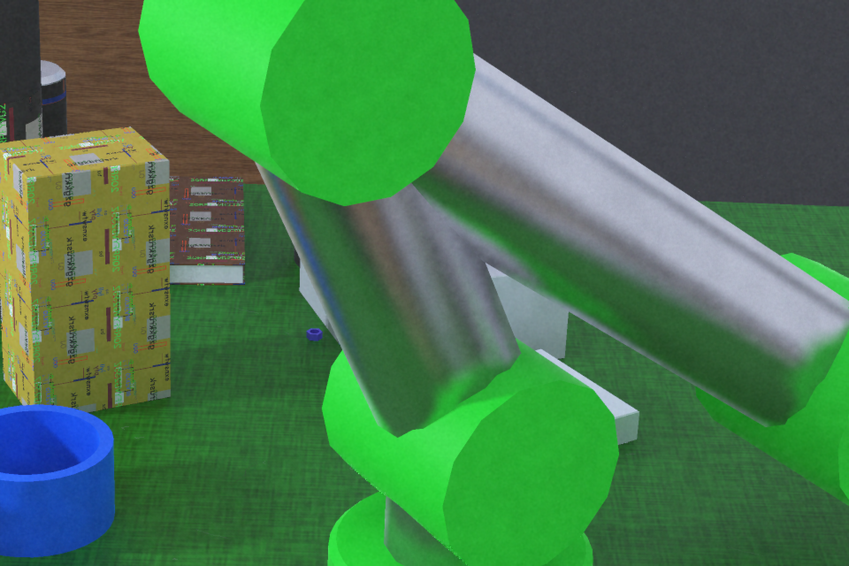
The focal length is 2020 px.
Operator: Tell which is farther away: the point at (313, 305) or the point at (609, 562).
Robot: point at (313, 305)
Operator: Figure out whether the point at (586, 317) or the box @ (85, 270) is nearer the camera.
Robot: point at (586, 317)
Operator: Is the point at (508, 291) at less than 0.85 metres from the camera? (Y/N)
Robot: N
Operator: What depth would a depth sensor at the camera report for the point at (174, 284)? Measure in metres.
Robot: 1.46
Operator: What's the z-distance of the point at (694, 376) from the camera? Measure in metres.
Robot: 1.05
Operator: the depth at the point at (95, 80)? Measure in metres.
Robot: 2.69
Operator: Calculate the distance from the box @ (85, 270) to the point at (95, 80). Measure in metres.
Robot: 1.50
